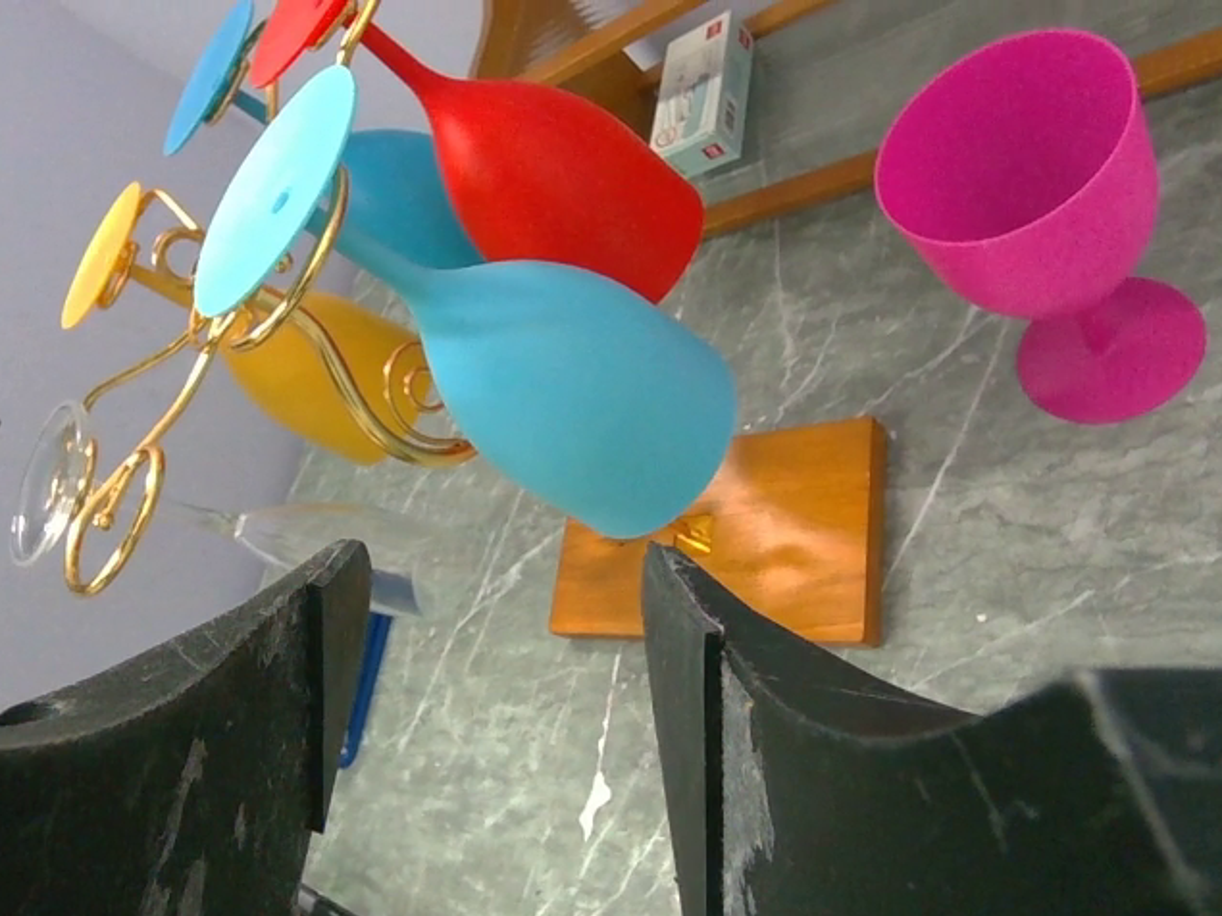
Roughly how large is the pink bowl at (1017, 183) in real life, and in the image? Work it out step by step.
Actual size: about 9.7 cm
Opposite edges: (947, 70), (1126, 274)
Size in the image = sqrt((1126 - 947)^2 + (274 - 70)^2) = 271 px
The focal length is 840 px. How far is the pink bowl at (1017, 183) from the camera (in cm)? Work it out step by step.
Depth = focal length * actual size / size in the image = 840 * 9.7 / 271 = 30.1 cm
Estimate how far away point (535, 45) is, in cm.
57.3
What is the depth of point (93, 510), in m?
0.266
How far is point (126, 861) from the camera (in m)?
0.061
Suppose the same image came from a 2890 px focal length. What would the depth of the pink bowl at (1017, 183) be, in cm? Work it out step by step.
Depth = focal length * actual size / size in the image = 2890 * 9.7 / 271 = 103.4 cm
